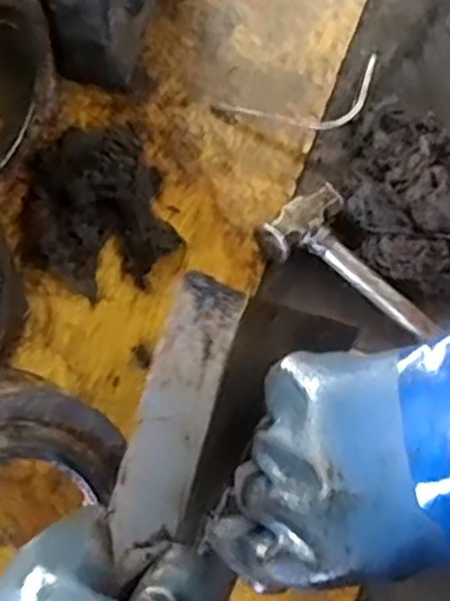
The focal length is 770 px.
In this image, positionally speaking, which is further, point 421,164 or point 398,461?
point 421,164

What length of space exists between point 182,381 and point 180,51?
2.306 ft

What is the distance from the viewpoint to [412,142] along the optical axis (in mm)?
868

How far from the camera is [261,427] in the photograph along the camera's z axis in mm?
342

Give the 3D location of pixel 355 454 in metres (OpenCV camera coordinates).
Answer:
(0.050, 0.059, 0.299)

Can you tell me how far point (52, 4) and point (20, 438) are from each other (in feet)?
1.569

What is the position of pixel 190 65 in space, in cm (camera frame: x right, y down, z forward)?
(-4.2, -28.8, 94.0)

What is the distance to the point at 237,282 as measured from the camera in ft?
2.602

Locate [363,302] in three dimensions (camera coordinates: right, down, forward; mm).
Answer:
(144, 2, 811)

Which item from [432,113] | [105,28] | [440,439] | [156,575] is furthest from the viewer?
[432,113]

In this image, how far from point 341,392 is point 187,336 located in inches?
2.73

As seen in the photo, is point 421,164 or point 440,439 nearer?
point 440,439

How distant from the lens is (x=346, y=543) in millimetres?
300

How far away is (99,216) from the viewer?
84.4 cm

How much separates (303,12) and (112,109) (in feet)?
0.926

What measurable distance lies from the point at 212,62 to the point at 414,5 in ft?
0.904

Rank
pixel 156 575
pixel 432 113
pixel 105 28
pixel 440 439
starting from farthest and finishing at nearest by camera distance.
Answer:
pixel 432 113 > pixel 105 28 > pixel 156 575 > pixel 440 439

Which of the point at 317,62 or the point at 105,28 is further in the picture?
the point at 317,62

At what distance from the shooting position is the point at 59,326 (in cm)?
81.2

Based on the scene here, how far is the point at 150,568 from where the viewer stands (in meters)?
0.322

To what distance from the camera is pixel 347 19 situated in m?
0.977

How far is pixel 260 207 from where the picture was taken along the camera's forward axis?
2.840 ft

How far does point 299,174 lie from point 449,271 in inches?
7.88
